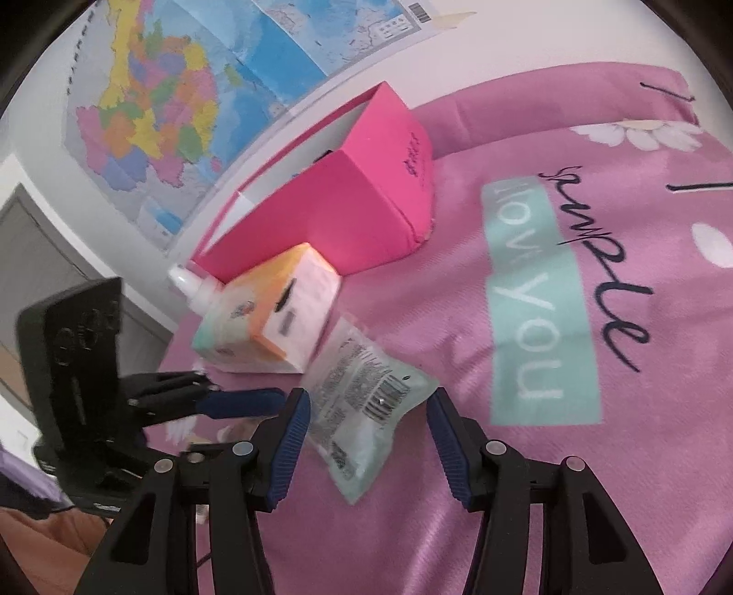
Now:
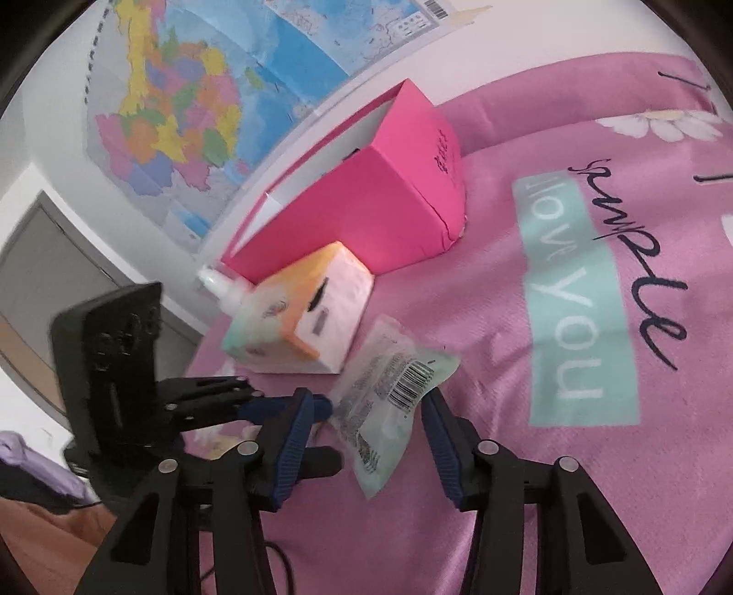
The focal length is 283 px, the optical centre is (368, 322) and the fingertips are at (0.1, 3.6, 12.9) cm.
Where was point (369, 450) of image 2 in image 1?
[345, 457]
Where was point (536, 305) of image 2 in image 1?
[498, 307]
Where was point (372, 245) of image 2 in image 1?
[339, 246]
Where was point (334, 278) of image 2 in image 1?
[302, 278]
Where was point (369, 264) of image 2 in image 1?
[336, 265]
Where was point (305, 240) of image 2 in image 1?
[275, 239]
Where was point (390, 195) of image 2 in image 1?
[358, 197]
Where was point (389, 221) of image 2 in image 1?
[357, 223]
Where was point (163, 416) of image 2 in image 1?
[123, 411]
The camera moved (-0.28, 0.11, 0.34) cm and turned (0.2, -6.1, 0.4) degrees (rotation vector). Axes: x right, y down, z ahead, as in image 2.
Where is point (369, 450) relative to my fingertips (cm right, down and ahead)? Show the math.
Same point in image 1: (345, 457)
Lens distortion: small
Corrected for the turn = (345, 457) rotated by (-0.2, 6.1, -0.4) degrees = (376, 458)
Parallax in y = 458 − 450 = 8 px, too small to triangulate
Depth by eye ≈ 13.1 cm
Right of the camera ≈ 0.1 cm
Down from the camera ≈ 6.4 cm
From the fingertips = (right, down, depth) − fingertips = (0.1, 6.4, 13.1) − (0.1, 3.6, 12.9) = (0.0, 2.8, 0.2) cm
Between the fingers? no
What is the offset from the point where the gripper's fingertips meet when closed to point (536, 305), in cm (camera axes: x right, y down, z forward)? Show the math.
Same point in image 1: (498, 307)
Lens distortion: too large to triangulate
Depth by eye ≈ 11.2 cm
Right of the camera ≈ 7.6 cm
Down from the camera ≈ -0.8 cm
From the fingertips = (right, down, depth) − fingertips = (7.6, -0.8, 11.2) − (0.1, 3.6, 12.9) = (7.5, -4.4, -1.7) cm
Between the fingers? no
